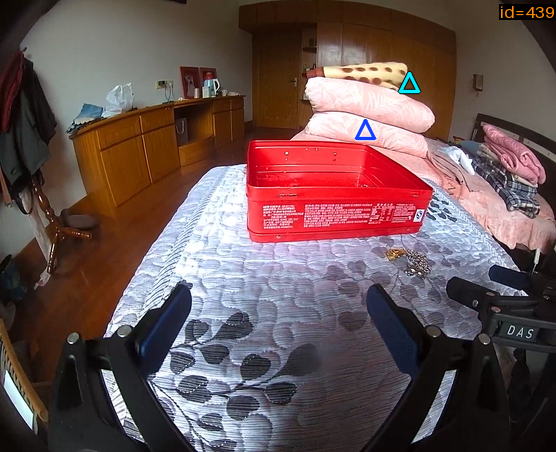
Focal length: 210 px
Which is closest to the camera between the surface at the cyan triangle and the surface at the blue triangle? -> the surface at the blue triangle
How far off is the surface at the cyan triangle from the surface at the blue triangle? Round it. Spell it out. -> two hundred eighty-one centimetres
